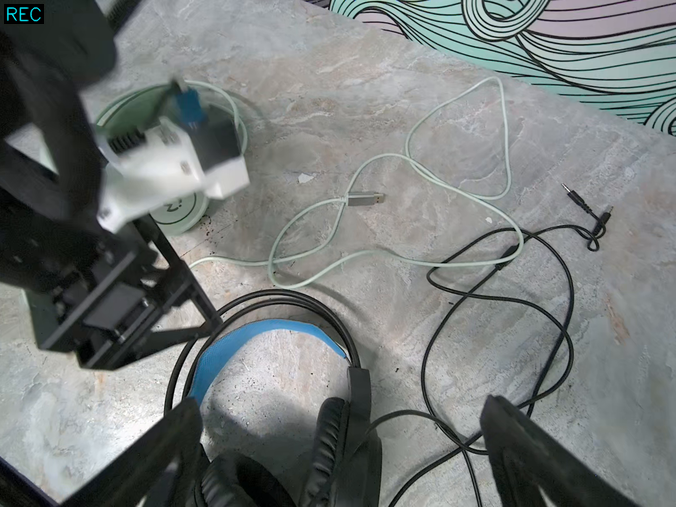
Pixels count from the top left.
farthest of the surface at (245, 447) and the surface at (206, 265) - The surface at (206, 265)
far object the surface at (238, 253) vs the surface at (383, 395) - The surface at (238, 253)
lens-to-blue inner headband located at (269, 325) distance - 31.3 centimeters
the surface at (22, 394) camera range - 30.3 centimeters
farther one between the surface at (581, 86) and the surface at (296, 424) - The surface at (581, 86)
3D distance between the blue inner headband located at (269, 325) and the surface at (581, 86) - 56.3 centimeters
